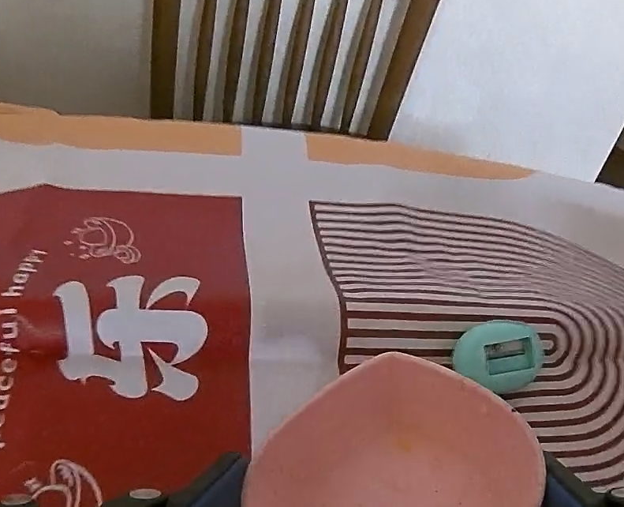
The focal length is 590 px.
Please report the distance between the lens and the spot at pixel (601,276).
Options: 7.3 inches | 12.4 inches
12.4 inches
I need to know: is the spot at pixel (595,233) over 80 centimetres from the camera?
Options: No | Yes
No
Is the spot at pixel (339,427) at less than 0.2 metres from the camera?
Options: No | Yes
Yes
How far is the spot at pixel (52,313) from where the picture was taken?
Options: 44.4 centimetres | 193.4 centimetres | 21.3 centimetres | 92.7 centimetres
21.3 centimetres
